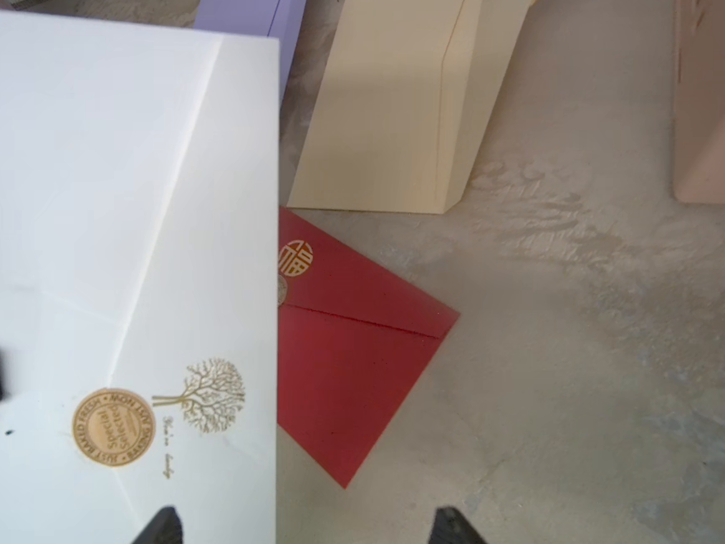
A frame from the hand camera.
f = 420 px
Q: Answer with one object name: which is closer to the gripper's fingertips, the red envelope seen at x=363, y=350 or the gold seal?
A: gold seal
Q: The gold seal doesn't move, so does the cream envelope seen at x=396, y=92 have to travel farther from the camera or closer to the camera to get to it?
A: closer
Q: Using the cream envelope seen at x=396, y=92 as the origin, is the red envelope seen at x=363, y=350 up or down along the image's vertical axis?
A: down
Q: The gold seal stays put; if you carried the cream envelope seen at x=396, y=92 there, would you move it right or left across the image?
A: left
